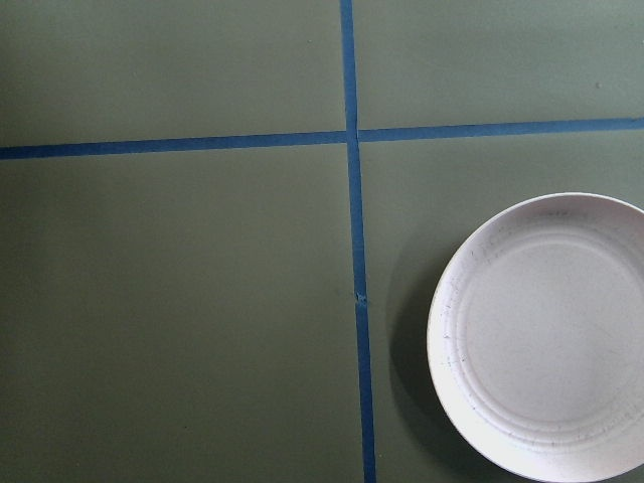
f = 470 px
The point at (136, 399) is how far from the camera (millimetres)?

385 millimetres.

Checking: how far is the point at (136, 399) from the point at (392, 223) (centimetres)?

25.7 centimetres.

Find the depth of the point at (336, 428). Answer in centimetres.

38.9 centimetres.

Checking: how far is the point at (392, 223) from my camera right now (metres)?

0.389 metres.

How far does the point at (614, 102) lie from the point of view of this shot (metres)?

0.391 metres.

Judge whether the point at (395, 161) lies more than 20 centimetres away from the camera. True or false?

True.

